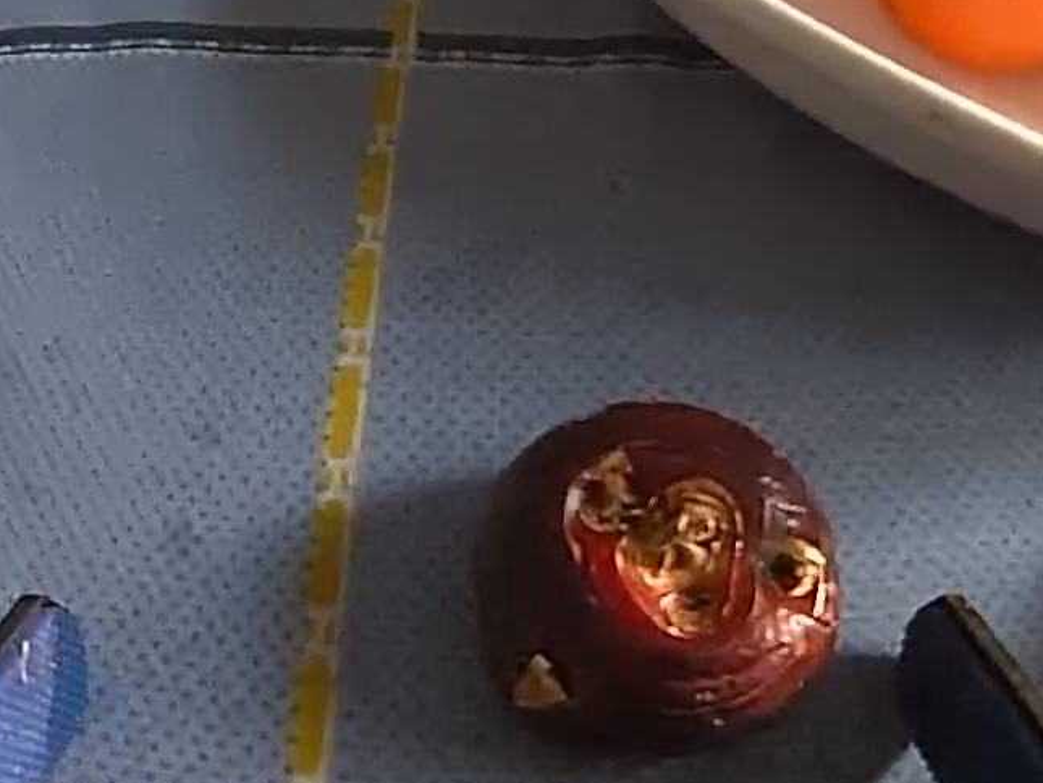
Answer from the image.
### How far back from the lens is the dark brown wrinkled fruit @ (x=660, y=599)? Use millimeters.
99 mm

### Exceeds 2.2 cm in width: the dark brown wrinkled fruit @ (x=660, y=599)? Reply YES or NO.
YES

